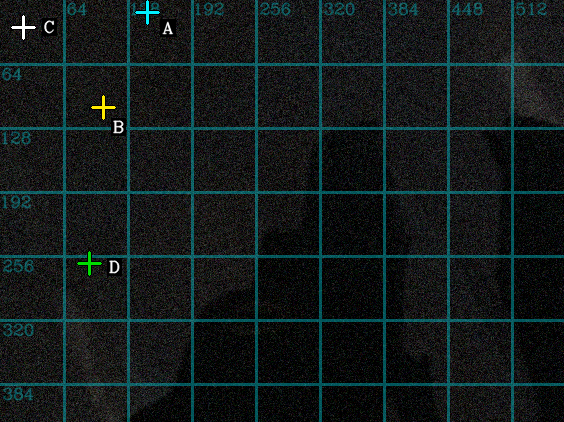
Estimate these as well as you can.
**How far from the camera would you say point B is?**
333 mm.

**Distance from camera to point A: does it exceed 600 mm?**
No.

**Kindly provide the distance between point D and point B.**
66 mm.

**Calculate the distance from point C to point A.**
55 mm.

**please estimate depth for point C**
354 mm.

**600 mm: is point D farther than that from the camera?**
No.

